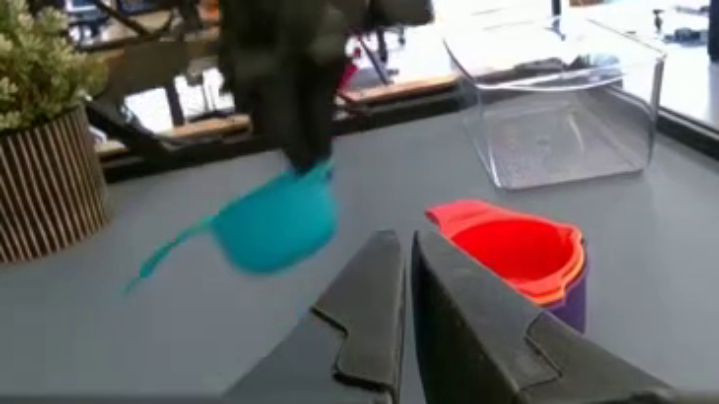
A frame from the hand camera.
- the blue measuring cup offset left or right: 6 centimeters left
- depth to the blue measuring cup: 34 centimeters
